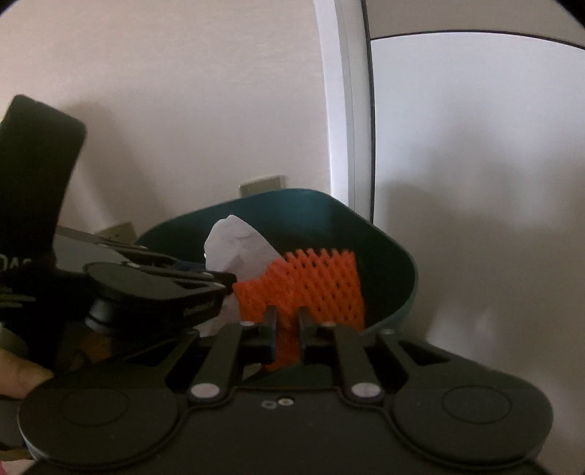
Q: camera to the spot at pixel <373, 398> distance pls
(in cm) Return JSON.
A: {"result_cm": 5.7}
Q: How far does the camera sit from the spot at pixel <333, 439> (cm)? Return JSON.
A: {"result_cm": 4.6}
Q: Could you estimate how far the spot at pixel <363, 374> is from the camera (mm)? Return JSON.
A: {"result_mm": 65}
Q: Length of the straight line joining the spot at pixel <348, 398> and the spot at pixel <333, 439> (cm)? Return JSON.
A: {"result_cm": 1.3}
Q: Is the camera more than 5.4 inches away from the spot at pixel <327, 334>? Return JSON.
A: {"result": false}
